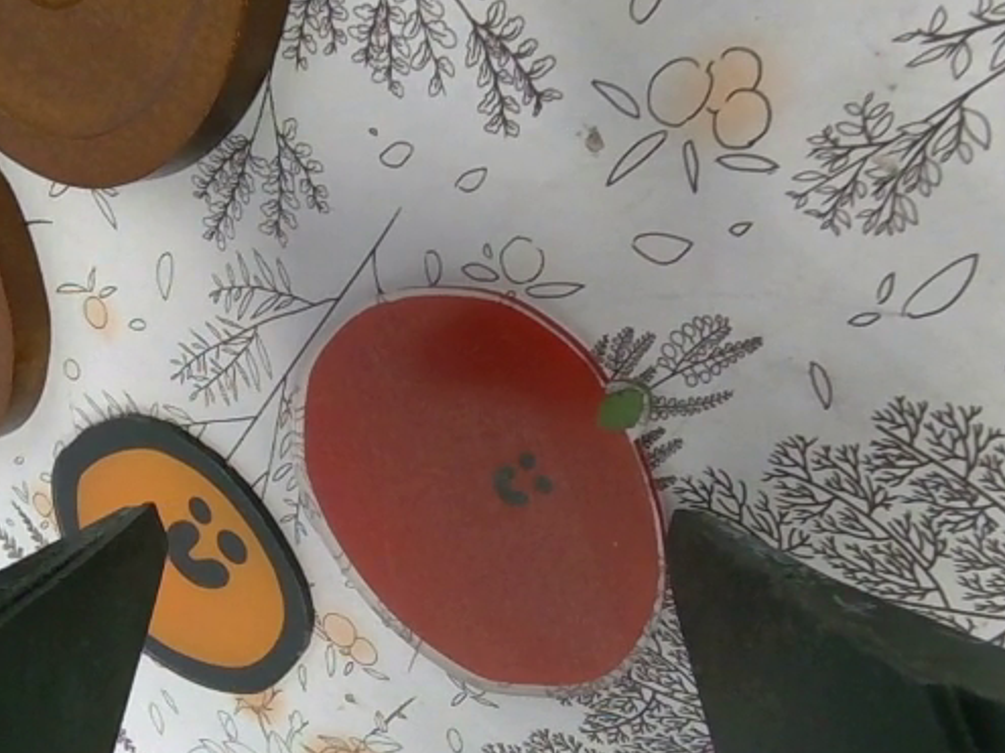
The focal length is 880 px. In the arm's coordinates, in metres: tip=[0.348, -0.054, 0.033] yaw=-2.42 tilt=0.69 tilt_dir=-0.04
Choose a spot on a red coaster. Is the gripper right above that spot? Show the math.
Red coaster: pixel (484, 496)
Going straight down, the gripper lands at: (480, 472)
Gap right in the image ≈ 0.001 m
Gap up in the image ≈ -0.005 m
Image right, in the arm's axes = (cos(yaw), sin(yaw)) = (cos(-2.42), sin(-2.42)) = (-0.751, -0.661)
Image up, in the arm's axes = (-sin(yaw), cos(yaw)) = (0.661, -0.751)
Move = gap right × image right + gap up × image up = 0.001 × (-0.751, -0.661) + (-0.005) × (0.661, -0.751) = (-0.004, 0.003) m
New position = tip + move = (0.348, -0.054) + (-0.004, 0.003) = (0.344, -0.051) m
Length of the move = √((-0.004)² + 0.003²) = 0.005 m
Lined up (within 0.02 m)? 0.005 < 0.02, so yes
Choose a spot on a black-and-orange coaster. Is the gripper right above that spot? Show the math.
Black-and-orange coaster: pixel (234, 613)
Going straight down, the gripper lands at: (480, 472)
Gap right in the image ≈ -0.071 m
Gap up in the image ≈ -0.061 m
Image right, in the arm's axes = (cos(yaw), sin(yaw)) = (cos(-2.42), sin(-2.42)) = (-0.751, -0.661)
Image up, in the arm's axes = (-sin(yaw), cos(yaw)) = (0.661, -0.751)
Move = gap right × image right + gap up × image up = -0.071 × (-0.751, -0.661) + (-0.061) × (0.661, -0.751) = (0.013, 0.093) m
New position = tip + move = (0.348, -0.054) + (0.013, 0.093) = (0.361, 0.039) m
Length of the move = √(0.013² + 0.093²) = 0.094 m
Lined up (within 0.02 m)? 0.094 ≥ 0.02, so no
